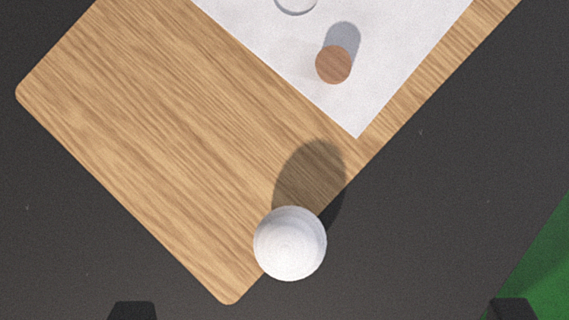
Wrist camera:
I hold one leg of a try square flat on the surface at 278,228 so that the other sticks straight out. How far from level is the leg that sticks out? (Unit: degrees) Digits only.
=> 55
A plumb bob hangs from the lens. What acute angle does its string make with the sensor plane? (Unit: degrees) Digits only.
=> 82
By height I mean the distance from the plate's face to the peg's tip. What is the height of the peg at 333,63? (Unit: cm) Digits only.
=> 1.7
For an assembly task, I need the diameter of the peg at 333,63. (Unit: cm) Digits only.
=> 2.8
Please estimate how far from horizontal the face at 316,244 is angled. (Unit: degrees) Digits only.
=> 51
